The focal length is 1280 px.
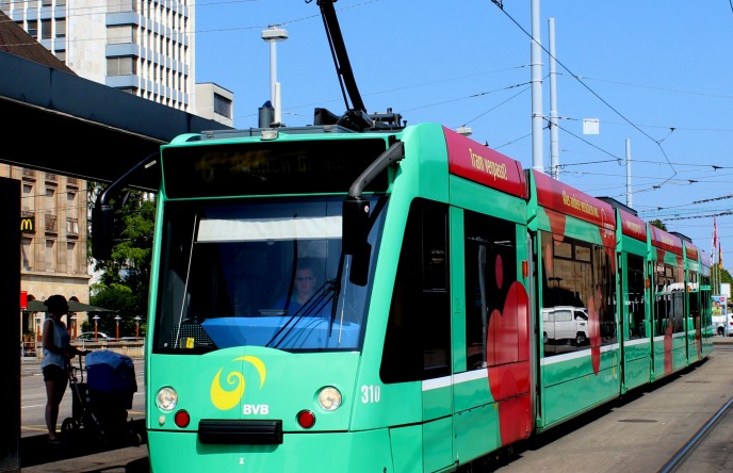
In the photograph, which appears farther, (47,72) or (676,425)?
(676,425)

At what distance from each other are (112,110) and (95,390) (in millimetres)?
3963

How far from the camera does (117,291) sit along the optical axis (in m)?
73.5

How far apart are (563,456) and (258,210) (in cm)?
560

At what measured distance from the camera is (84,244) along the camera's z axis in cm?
7828

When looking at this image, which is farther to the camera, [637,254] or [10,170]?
[10,170]

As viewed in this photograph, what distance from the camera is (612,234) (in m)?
19.5

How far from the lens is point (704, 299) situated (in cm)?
3471

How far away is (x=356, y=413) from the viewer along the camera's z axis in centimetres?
920

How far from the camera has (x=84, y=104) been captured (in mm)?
11179

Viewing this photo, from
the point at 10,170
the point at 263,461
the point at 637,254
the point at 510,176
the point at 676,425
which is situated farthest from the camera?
the point at 10,170

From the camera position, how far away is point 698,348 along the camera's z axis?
32654 mm

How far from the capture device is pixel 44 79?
10.5 meters

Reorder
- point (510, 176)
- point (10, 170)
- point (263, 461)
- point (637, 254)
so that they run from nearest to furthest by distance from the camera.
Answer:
point (263, 461), point (510, 176), point (637, 254), point (10, 170)

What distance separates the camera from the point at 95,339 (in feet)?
185

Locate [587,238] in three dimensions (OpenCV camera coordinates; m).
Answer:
(3.00, 0.02, 17.28)

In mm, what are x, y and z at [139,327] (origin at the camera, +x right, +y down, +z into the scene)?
(-11189, 4480, 63376)

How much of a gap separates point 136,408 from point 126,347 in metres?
33.5

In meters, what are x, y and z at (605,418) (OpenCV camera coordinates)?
(3.53, 2.68, 18.81)

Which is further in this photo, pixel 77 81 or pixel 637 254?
pixel 637 254

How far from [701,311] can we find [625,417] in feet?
52.2

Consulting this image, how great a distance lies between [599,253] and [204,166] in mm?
9301

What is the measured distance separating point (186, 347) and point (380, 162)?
2.01 meters
